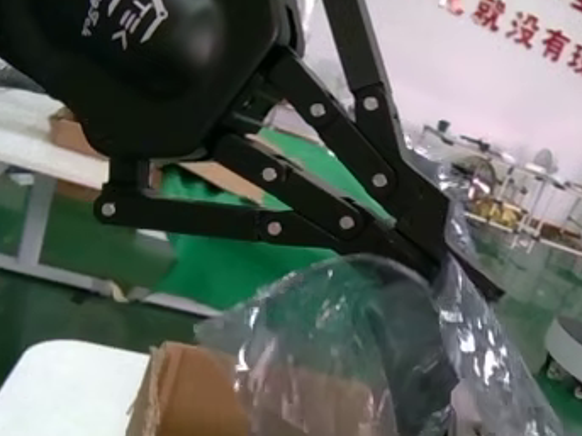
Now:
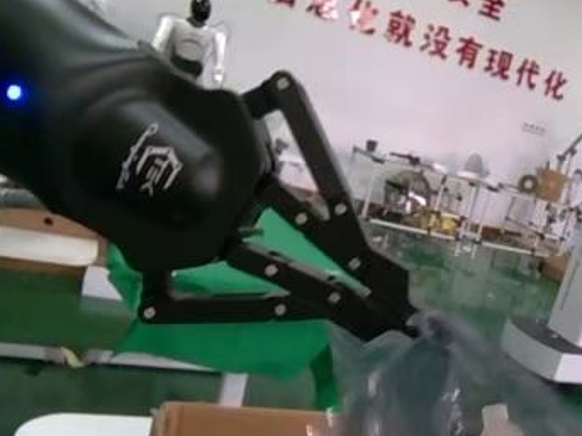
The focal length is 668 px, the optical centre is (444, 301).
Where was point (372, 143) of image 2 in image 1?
[444, 123]
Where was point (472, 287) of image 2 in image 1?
[523, 282]
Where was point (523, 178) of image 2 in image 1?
out of view
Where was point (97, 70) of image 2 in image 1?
out of view
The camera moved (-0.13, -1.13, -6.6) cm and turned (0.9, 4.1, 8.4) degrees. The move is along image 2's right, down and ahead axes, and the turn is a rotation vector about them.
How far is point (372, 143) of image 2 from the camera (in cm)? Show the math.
In image 1: (444, 123)
Lens distortion: small
With the camera's turn undone = (444, 123) rotated by (-0.9, -4.1, -8.4) degrees = (371, 139)
Shift in y = 139 - 143 = -4 px, too small to triangulate
Estimated depth ~ 564.8 cm
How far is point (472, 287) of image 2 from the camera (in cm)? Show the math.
In image 1: (523, 282)
Lens distortion: small
With the camera's turn undone = (523, 282) rotated by (-0.9, -4.1, -8.4) degrees = (472, 285)
Shift in y = 285 - 287 = -2 px, too small to triangulate
Estimated depth ~ 482.4 cm
